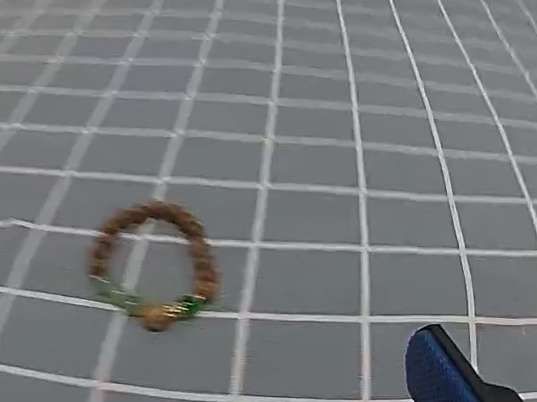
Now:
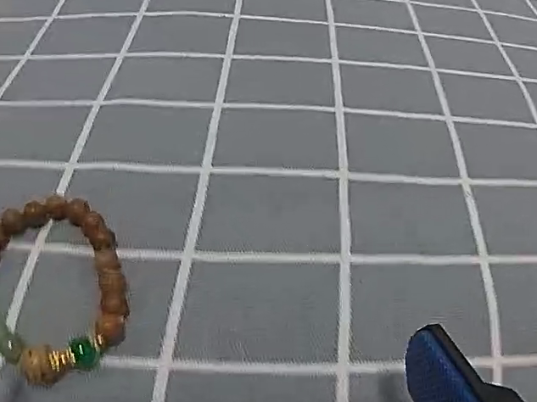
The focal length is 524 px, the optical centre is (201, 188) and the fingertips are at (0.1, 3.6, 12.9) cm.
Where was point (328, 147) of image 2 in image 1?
[352, 172]
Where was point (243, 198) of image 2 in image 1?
[292, 206]
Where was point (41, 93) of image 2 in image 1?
[129, 123]
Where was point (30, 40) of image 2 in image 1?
[110, 78]
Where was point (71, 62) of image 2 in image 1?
[150, 100]
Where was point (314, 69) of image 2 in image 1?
[339, 114]
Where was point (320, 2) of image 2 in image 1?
[342, 59]
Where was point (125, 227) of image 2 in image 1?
[210, 224]
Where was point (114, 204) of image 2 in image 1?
[199, 208]
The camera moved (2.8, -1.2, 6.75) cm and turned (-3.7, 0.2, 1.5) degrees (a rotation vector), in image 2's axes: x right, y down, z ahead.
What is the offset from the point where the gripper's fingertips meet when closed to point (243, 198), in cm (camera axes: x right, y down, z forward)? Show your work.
Same point in image 1: (292, 206)
Lens distortion: small
Without the rotation = (292, 206) rotated by (3.7, -0.2, -1.5) degrees = (290, 170)
Parallax in x = 290 - 243 = 47 px
Pixels from centre = 290 - 201 = 89 px
Depth = (focal length * move right - pixels from centre * move ahead) / parallax = (524 * 2.8 - 89 * 6.75) / 47 = (1467.2 - 600.75) / 47 = 866.45 / 47 = 18.4 cm
Right of the camera = (x - centre x) * depth / focal length = (243 - 201) * 18.4 / 524 = 1.5 cm
Down from the camera = (y - centre y) * depth / focal length = (198 - 188) * 18.4 / 524 = 0.4 cm
Offset = (right, down, depth) - fingertips = (1.5, 0.4, 18.4) - (0.1, 3.6, 12.9) = (1.4, -3.2, 5.5) cm
Is that point where the fingertips would close? no
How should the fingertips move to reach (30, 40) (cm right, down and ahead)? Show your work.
Same point in image 1: (110, 78)
Lens distortion: too large to triangulate
Depth by eye: about 25.2 cm
Right of the camera: about -8.8 cm
Down from the camera: about -7.6 cm
Offset = (right, down, depth) - fingertips = (-8.8, -7.6, 25.2) - (0.1, 3.6, 12.9) = (-8.9, -11.2, 12.3) cm
Is that point where the fingertips would close? no
